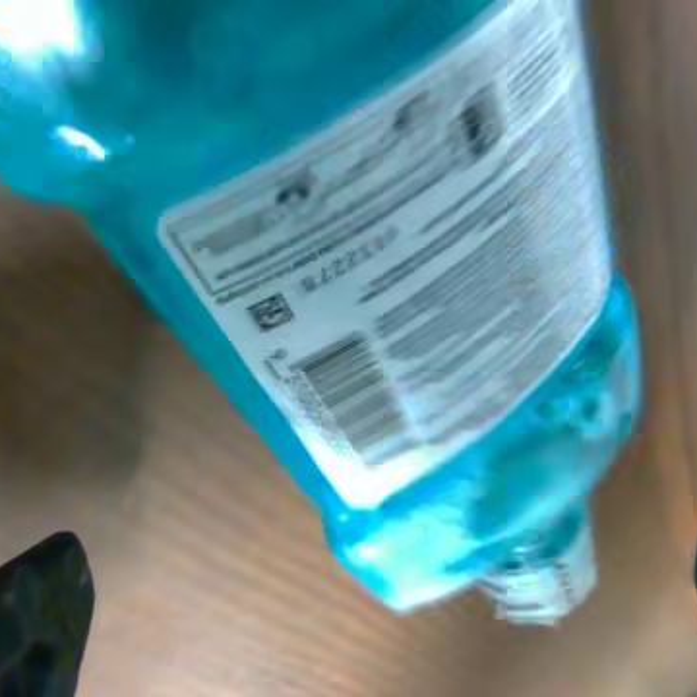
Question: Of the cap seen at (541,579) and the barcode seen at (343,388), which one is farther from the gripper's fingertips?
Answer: the cap

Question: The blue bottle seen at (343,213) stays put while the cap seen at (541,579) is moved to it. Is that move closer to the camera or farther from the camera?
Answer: closer

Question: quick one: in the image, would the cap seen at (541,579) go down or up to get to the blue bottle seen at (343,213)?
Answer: up

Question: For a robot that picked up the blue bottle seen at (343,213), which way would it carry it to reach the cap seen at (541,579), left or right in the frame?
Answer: right

